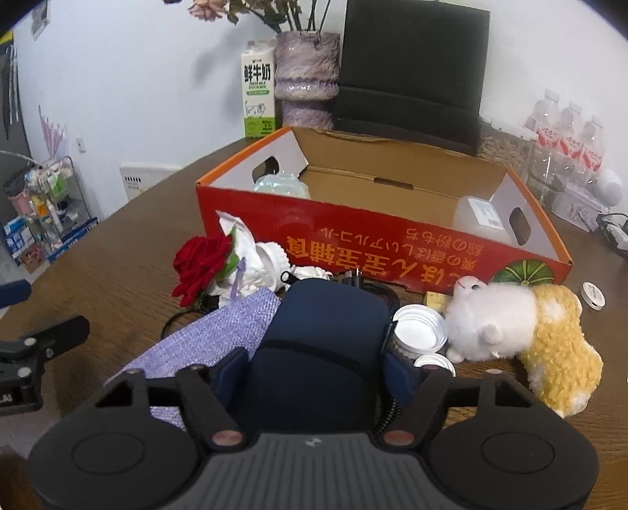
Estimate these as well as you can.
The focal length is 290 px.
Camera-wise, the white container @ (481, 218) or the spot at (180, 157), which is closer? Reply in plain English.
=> The white container @ (481, 218) is the nearer one.
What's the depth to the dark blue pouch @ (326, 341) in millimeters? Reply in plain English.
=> That's 137 mm.
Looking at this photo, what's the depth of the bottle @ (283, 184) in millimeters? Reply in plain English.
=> Close to 265 mm.
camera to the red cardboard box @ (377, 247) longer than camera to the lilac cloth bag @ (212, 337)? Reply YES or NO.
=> YES.
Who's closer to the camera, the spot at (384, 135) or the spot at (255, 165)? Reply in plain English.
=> The closer one is the spot at (255, 165).
